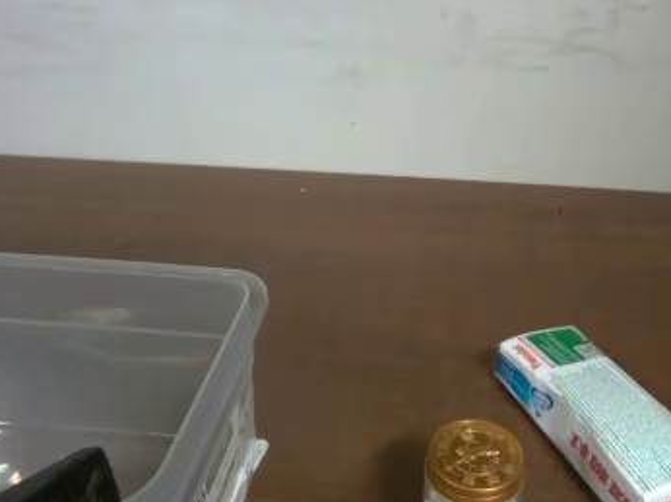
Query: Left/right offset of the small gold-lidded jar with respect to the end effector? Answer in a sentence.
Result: The side offset from the fingertips to the small gold-lidded jar works out to 0.02 metres to the right.
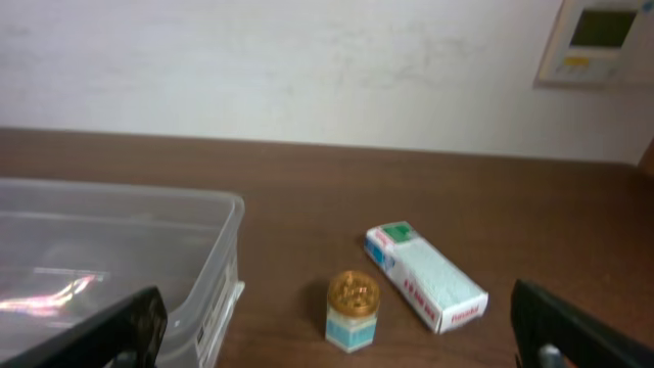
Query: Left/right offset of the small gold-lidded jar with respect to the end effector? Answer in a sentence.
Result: The side offset from the fingertips to the small gold-lidded jar works out to 0.02 metres to the right.
